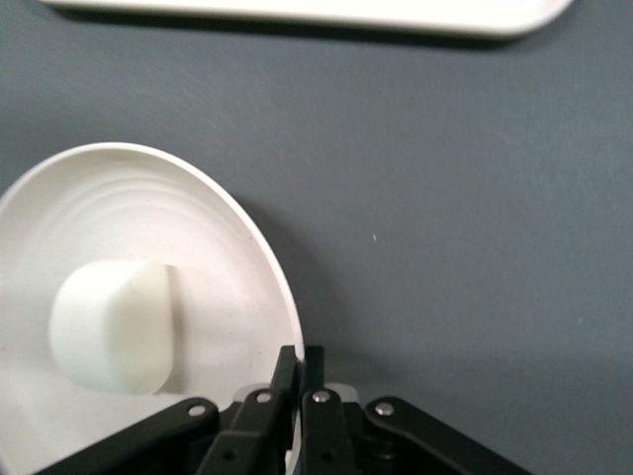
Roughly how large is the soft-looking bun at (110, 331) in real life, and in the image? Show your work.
Real size ~ 5.3 cm
Edge pixels: (110, 259), (110, 391)
Size in the image = 391 - 259 = 132 px
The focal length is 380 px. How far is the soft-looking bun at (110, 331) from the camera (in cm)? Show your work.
Distance = focal length * real size / size in the image = 380 * 5.3 / 132 = 15.3 cm
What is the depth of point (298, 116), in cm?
20.6
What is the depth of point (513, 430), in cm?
19.2
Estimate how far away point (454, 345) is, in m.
0.196
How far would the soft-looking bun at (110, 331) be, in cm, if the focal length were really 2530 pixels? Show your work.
Distance = focal length * real size / size in the image = 2530 * 5.3 / 132 = 101.6 cm
